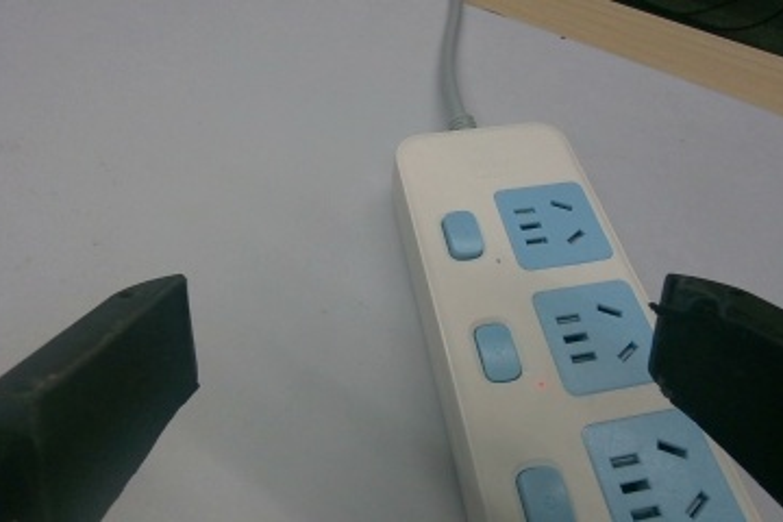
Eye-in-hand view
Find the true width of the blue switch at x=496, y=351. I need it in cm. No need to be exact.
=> 1 cm.
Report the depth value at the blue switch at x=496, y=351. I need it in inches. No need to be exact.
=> 6 in.
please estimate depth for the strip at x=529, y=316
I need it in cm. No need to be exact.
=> 15 cm.
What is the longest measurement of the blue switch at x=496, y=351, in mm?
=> 17 mm.
